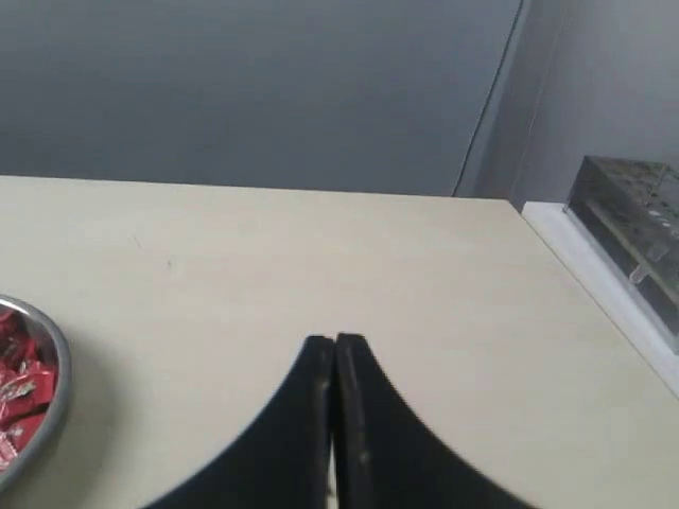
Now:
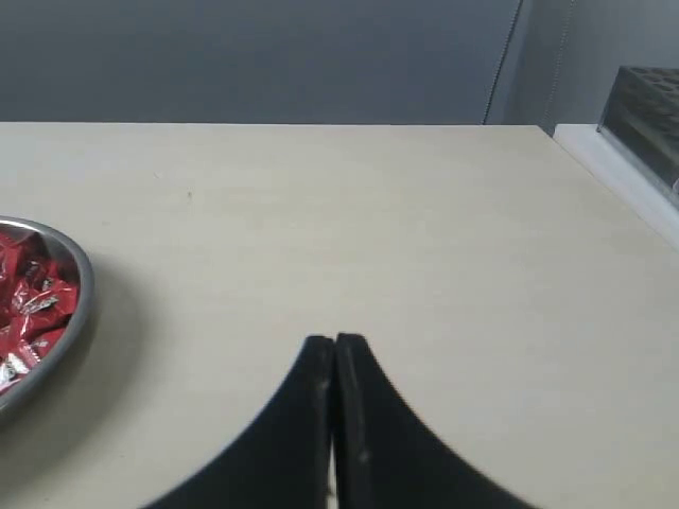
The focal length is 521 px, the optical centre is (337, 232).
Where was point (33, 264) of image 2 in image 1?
[11, 341]
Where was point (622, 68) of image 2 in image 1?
[587, 157]
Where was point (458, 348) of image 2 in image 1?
hidden
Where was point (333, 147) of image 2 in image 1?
[313, 215]
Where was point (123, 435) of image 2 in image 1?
out of view
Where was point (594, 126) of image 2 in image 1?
[561, 206]
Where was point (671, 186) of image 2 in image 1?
[628, 276]
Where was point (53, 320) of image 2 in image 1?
[30, 407]
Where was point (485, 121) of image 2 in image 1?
[460, 181]
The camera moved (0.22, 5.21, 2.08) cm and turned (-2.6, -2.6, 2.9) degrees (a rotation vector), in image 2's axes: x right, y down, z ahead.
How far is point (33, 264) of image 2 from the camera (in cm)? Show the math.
Same point in image 1: (11, 341)
Lens distortion: small
With the camera's turn undone = (11, 341) rotated by (2.6, 2.6, -2.9) degrees = (51, 329)
Shift in y = 329 - 264 = 65 px
Pixels from centre = 329 - 232 = 97 px
Depth = (focal length · move down - pixels from centre · move ahead) / shift = (521 · 5.21 - 97 · 2.08) / 65 = (2714.41 - 201.76) / 65 = 2512.65 / 65 = 38.7 cm
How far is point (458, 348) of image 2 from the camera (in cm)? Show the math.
Same point in image 1: hidden, so can't triangulate
Depth by eye ≈ 36.7 cm
